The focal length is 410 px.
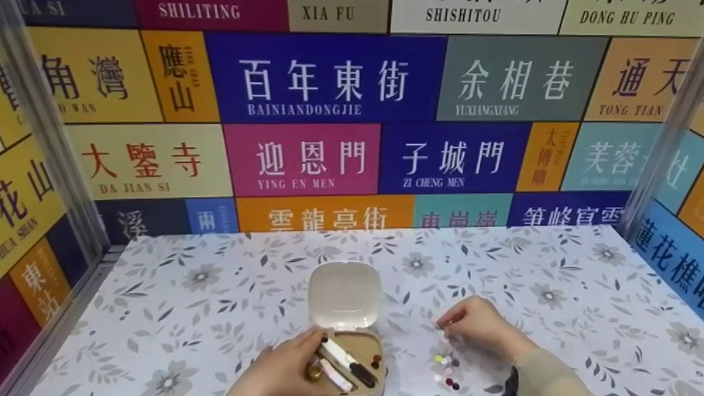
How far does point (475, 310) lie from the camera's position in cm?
62.3

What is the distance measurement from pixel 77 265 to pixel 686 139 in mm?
1271

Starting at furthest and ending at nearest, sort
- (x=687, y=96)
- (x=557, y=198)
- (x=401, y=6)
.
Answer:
(x=557, y=198) > (x=687, y=96) > (x=401, y=6)

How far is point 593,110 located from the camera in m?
0.809

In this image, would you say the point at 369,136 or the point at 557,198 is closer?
the point at 369,136

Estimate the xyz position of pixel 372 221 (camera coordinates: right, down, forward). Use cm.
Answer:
(4.7, 5.4, 92.1)

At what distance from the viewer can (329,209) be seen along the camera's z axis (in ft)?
2.952

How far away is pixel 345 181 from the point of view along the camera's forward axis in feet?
2.852

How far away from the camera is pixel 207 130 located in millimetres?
796

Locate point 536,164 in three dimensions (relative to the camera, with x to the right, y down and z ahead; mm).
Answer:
(400, -72, 869)

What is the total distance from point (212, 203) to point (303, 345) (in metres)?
0.437

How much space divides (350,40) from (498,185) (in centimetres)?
44.7

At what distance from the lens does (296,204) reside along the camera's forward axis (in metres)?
0.895

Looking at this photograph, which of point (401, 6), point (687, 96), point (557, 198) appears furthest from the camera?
point (557, 198)

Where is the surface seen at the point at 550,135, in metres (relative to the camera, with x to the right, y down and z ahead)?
(0.415, -0.130, 0.835)

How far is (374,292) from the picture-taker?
633 mm

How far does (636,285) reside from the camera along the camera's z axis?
78.4 centimetres

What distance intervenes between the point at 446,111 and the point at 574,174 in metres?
0.344

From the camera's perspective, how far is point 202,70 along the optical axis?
728mm

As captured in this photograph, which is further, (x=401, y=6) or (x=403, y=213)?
(x=403, y=213)

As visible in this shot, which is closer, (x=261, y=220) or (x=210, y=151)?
(x=210, y=151)

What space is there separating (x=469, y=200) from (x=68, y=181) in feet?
2.692

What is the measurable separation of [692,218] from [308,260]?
78.0 cm
